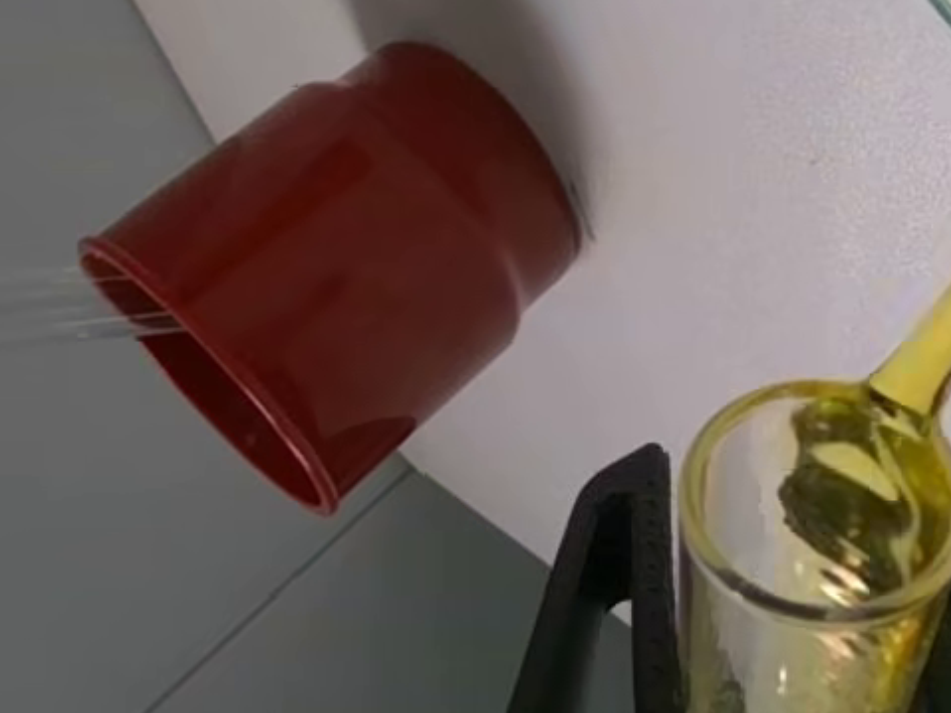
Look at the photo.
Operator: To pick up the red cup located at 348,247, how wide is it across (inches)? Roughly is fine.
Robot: The red cup located at 348,247 is approximately 3 in in width.
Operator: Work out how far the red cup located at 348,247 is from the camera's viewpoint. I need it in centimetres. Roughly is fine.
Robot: From the viewpoint of this photo, the red cup located at 348,247 is 28 cm away.
